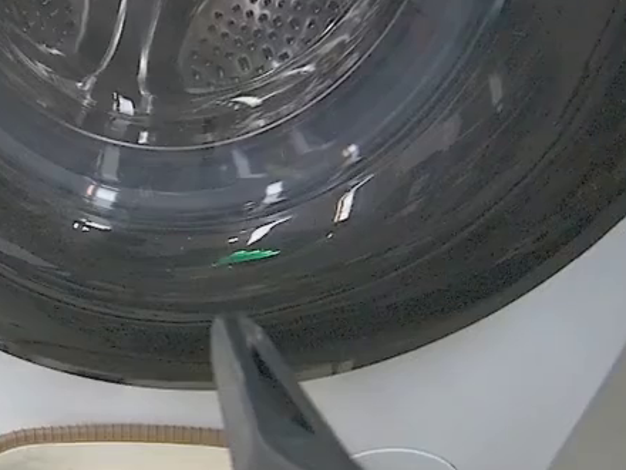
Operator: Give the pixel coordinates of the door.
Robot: column 611, row 89
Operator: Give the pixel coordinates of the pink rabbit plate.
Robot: not in this picture
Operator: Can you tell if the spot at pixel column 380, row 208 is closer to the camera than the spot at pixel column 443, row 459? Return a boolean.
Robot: true
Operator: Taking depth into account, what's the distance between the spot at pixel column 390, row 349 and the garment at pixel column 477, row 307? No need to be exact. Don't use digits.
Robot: no garment in this image
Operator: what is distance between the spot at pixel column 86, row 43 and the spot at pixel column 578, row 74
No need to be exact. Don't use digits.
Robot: two hundred forty-five millimetres
